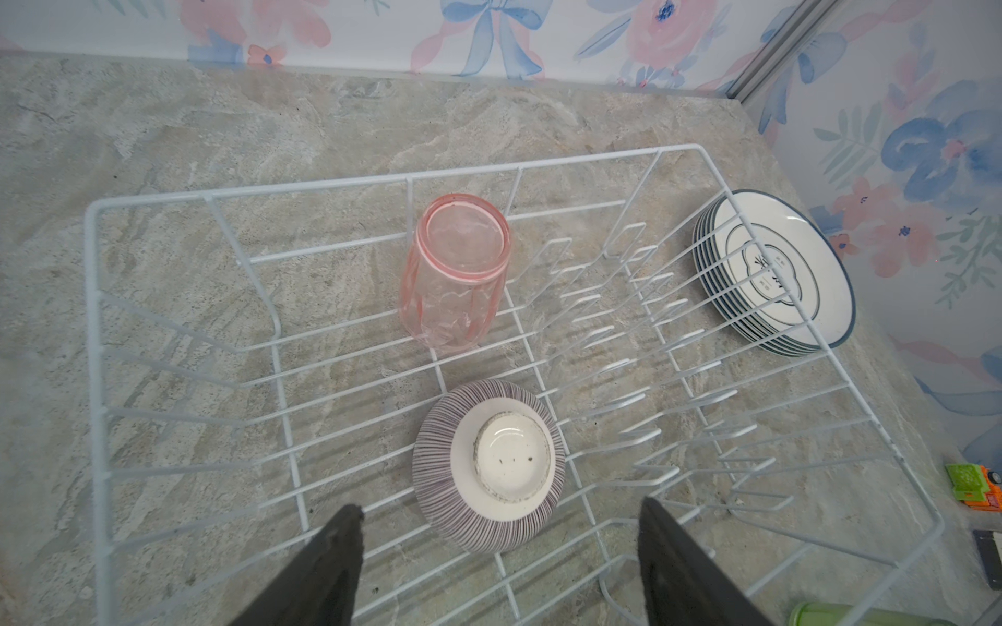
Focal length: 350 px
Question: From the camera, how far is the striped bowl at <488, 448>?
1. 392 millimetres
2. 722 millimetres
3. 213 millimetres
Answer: 3. 213 millimetres

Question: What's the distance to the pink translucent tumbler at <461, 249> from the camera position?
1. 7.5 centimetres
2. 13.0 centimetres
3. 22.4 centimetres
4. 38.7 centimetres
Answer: 3. 22.4 centimetres

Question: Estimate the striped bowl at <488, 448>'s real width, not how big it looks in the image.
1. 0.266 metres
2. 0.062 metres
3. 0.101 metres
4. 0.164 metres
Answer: 3. 0.101 metres

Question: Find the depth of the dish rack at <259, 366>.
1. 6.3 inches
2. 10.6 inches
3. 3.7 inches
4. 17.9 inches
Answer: 2. 10.6 inches

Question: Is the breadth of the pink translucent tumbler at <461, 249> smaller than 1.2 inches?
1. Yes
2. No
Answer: 2. No

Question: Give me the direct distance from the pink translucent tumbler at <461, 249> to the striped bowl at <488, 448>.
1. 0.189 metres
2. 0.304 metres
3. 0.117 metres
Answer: 3. 0.117 metres

